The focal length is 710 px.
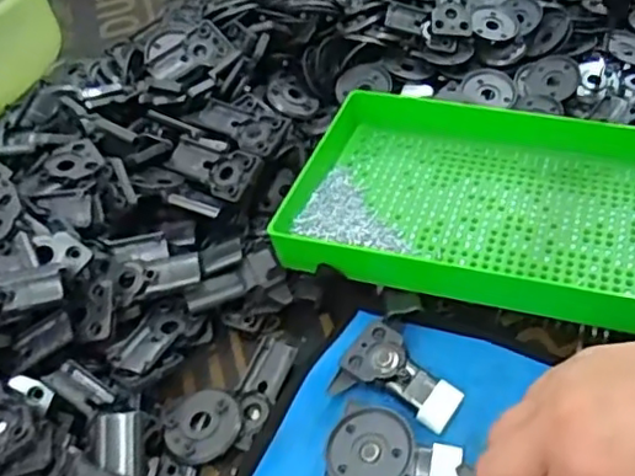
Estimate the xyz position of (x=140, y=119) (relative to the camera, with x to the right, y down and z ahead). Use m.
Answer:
(-0.117, -0.083, 0.510)

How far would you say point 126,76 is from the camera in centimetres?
57.4

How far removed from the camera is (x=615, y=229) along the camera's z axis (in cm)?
41.8

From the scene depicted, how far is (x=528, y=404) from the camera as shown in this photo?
294mm

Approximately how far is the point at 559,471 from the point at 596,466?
0.01 metres

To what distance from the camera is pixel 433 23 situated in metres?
0.55

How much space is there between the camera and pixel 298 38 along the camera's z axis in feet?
1.77

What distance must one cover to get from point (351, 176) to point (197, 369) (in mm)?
155

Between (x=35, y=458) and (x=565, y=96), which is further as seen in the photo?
(x=565, y=96)

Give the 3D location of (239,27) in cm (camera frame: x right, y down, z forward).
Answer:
(-5.7, -16.0, 54.4)

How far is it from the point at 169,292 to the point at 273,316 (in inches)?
2.46

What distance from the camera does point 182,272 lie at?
1.462 feet

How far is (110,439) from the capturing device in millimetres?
386

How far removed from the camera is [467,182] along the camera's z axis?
1.534ft

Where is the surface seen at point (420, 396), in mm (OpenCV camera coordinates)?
(56, 84, 383)

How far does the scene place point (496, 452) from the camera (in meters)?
0.29

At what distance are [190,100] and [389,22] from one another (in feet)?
0.55

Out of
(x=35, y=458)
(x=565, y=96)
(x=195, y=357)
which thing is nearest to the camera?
(x=35, y=458)

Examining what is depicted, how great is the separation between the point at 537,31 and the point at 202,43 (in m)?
0.26

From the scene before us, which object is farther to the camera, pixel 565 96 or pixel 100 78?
pixel 100 78

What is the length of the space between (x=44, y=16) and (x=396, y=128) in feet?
0.96

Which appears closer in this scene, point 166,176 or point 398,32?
point 166,176

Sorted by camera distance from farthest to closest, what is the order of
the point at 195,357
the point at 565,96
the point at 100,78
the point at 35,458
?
the point at 100,78 → the point at 565,96 → the point at 195,357 → the point at 35,458
